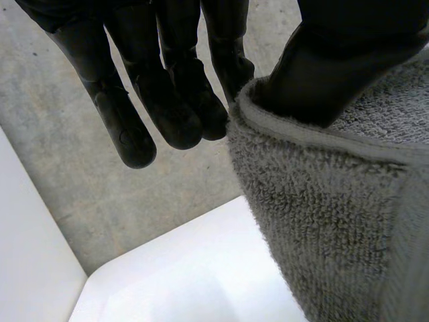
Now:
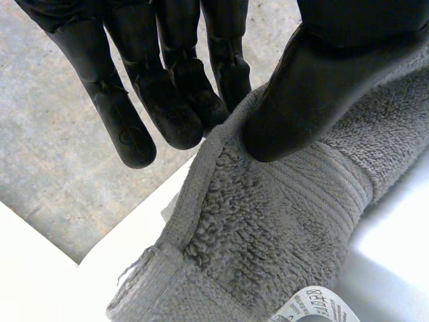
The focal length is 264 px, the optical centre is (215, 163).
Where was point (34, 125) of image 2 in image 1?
[92, 143]
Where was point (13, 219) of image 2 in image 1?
[48, 220]
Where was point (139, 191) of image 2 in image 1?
[160, 225]
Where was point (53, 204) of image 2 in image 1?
[83, 215]
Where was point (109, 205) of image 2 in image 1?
[130, 230]
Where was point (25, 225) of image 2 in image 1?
[55, 227]
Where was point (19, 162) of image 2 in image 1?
[69, 171]
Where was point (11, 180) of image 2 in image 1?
[57, 184]
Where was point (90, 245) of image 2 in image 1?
[102, 260]
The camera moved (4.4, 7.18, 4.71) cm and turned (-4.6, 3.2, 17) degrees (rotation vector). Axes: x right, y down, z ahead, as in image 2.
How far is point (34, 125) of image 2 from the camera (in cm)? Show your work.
Match in image 1: (92, 143)
Lens distortion: small
Corrected for the turn = (92, 143) rotated by (4.6, -3.2, -17) degrees = (70, 161)
Disparity in x = 70 − 34 = 36 px
Pixels from centre = 70 − 215 = -145 px
Depth = (focal length × move right − pixels from centre × move ahead) ÷ disparity = (264 × 4.4 − (-145) × 4.71) ÷ 36 = (1161.6 − (-682.95)) ÷ 36 = 1844.55 ÷ 36 = 51.2 cm
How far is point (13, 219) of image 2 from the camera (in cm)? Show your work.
Match in image 1: (48, 220)
Lens distortion: small
Corrected for the turn = (48, 220) rotated by (4.6, -3.2, -17) degrees = (52, 249)
Disparity in x = 52 − 13 = 39 px
Pixels from centre = 52 − 215 = -163 px
Depth = (focal length × move right − pixels from centre × move ahead) ÷ disparity = (264 × 4.4 − (-163) × 4.71) ÷ 39 = (1161.6 − (-767.73)) ÷ 39 = 1929.33 ÷ 39 = 49.5 cm
